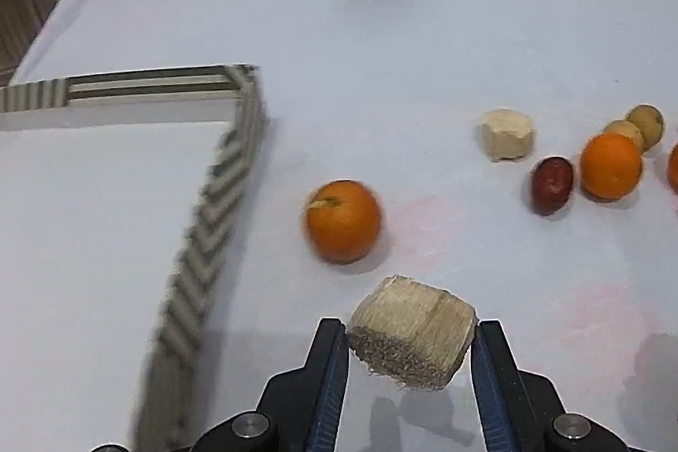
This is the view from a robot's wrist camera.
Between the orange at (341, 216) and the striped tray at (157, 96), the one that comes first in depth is the orange.
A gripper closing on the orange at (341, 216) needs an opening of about 3.0 centimetres.
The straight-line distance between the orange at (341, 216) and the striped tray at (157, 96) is 14.2 centimetres.
